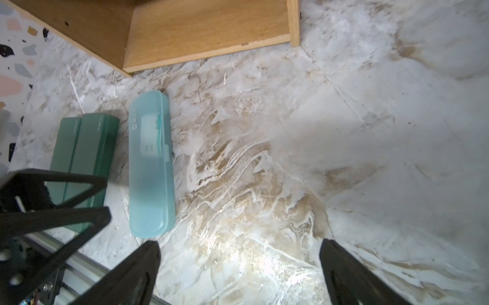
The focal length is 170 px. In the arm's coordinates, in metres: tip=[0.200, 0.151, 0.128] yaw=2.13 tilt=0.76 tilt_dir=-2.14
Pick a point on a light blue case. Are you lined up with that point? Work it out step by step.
Light blue case: at (151, 188)
Spot straight below the gripper: (279, 218)
Offset right in the image ≈ -0.185 m
Offset up in the image ≈ 0.032 m
Image right, in the arm's axes = (cos(yaw), sin(yaw)) = (cos(2.13), sin(2.13)) = (-0.531, 0.848)
Image up, in the arm's axes = (-sin(yaw), cos(yaw)) = (-0.848, -0.531)
Move = offset right · image right + offset up · image up = -0.185 · (-0.531, 0.848) + 0.032 · (-0.848, -0.531) = (0.071, -0.174) m
Target = tip + move = (0.200, 0.151) + (0.071, -0.174) = (0.271, -0.023) m
Distance to move = √(0.071² + (-0.174)²) = 0.188 m
Lined up (within 0.02 m)? 0.188 ≥ 0.02, so no
